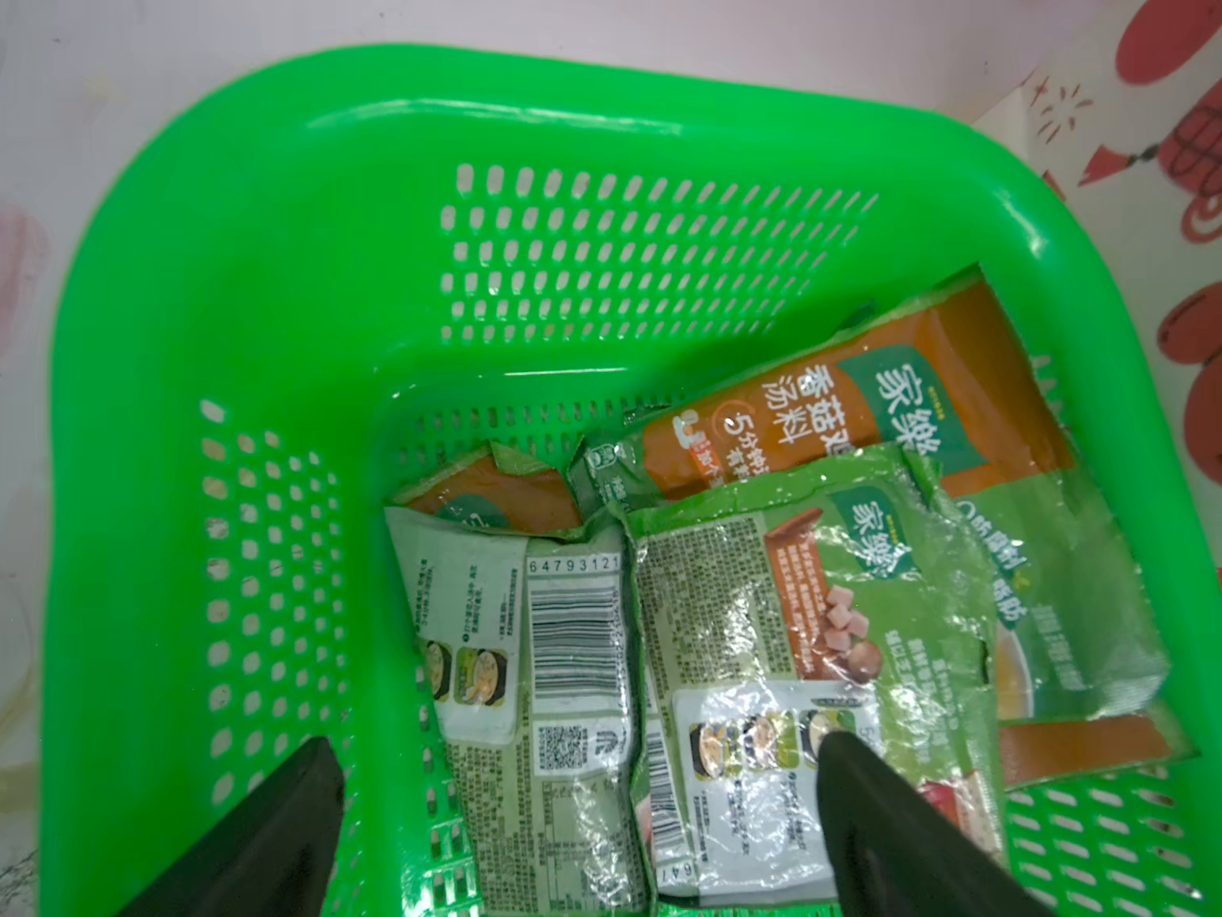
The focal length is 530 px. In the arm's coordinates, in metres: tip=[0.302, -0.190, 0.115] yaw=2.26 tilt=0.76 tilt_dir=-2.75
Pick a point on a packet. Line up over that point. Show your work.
Packet: at (518, 615)
Going straight down, the gripper lands at: (516, 701)
Gap right in the picture ≈ 0.000 m
Gap up in the picture ≈ 0.023 m
Picture right, in the arm's axes = (cos(yaw), sin(yaw)) = (cos(2.26), sin(2.26)) = (-0.636, 0.772)
Picture up, in the arm's axes = (-sin(yaw), cos(yaw)) = (-0.772, -0.636)
Move = gap right × picture right + gap up × picture up = 0.000 × (-0.636, 0.772) + 0.023 × (-0.772, -0.636) = (-0.018, -0.015) m
Target = tip + move = (0.302, -0.190) + (-0.018, -0.015) = (0.284, -0.205) m
Length of the move = √((-0.018)² + (-0.015)²) = 0.023 m
Already lined up (within 0.02 m)? 0.023 ≥ 0.02, so no
